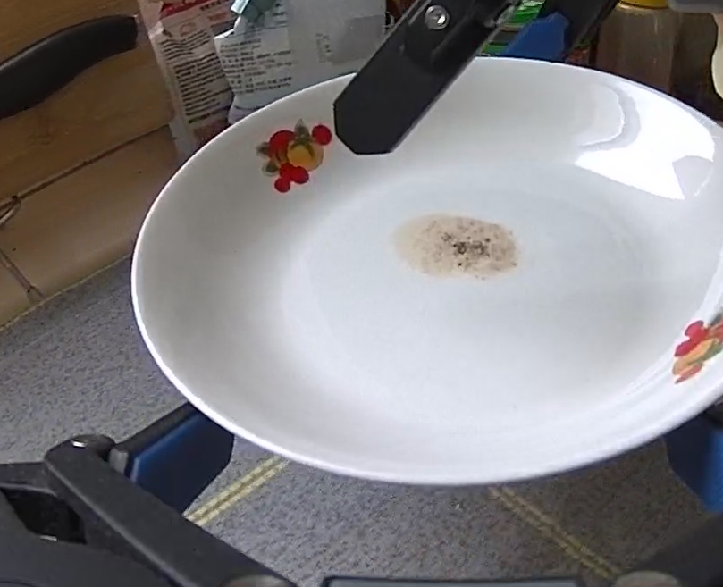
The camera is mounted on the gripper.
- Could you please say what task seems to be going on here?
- A gripper seems to be handling a stained plate, perhaps so it can be cleaned.
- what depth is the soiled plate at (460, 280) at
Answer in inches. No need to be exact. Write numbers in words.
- Seven inches.
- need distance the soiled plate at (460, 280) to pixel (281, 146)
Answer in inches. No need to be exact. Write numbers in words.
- Three inches.
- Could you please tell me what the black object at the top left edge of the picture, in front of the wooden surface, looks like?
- A curved black handle
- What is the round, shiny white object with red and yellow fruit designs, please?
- It is a shallow white dish or plate.
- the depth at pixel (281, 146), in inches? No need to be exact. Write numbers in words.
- Eight inches.
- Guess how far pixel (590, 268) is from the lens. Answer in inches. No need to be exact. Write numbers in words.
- Seven inches.
